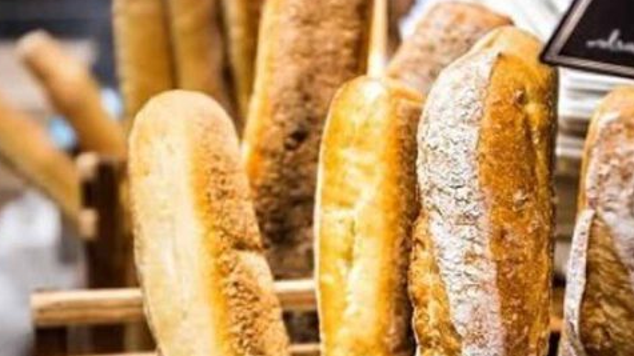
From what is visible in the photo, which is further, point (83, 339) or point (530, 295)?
point (83, 339)

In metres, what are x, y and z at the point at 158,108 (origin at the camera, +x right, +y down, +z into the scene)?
(-0.11, -0.05, 0.94)

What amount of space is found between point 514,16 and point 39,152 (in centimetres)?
83

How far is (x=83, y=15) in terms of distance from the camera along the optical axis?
8.69 ft

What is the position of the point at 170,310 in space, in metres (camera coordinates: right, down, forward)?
(-0.10, 0.09, 0.87)

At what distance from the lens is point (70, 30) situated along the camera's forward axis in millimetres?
2660

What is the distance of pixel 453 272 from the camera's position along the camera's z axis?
80 cm

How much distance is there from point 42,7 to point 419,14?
123cm

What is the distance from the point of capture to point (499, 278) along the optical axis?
0.78 m

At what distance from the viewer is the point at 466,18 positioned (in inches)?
42.6

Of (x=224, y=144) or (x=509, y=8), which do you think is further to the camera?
(x=509, y=8)

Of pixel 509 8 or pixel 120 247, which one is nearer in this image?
pixel 509 8

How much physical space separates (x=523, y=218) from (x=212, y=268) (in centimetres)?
21

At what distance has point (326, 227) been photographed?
93 centimetres

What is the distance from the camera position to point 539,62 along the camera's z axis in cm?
77

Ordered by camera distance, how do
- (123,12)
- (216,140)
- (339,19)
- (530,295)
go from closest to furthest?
(530,295) < (216,140) < (339,19) < (123,12)

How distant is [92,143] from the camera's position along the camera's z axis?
1795 millimetres

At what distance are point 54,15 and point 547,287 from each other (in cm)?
198

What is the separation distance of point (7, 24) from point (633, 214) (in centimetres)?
204

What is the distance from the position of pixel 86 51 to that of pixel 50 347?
1.46 metres

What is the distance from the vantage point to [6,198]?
2480 mm

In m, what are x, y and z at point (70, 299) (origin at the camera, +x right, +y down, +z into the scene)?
(-0.21, 0.10, 1.14)

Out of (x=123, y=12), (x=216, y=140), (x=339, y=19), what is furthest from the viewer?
(x=123, y=12)
